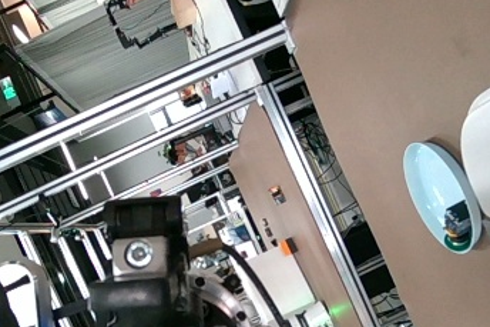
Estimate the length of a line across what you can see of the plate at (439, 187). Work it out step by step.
Real size: about 17.5 cm
Edges: (416, 142), (469, 248)
Apparent size = sqrt((469 - 416)^2 + (248 - 142)^2) = 119 px
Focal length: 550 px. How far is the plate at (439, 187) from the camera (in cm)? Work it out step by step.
Distance from the camera = focal length * real size / apparent size = 550 * 17.5 / 119 = 80.9 cm
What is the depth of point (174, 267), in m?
0.142
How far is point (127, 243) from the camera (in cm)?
14.0
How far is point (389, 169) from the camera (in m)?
1.044
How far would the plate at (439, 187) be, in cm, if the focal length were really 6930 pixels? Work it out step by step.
Distance from the camera = focal length * real size / apparent size = 6930 * 17.5 / 119 = 1019.1 cm
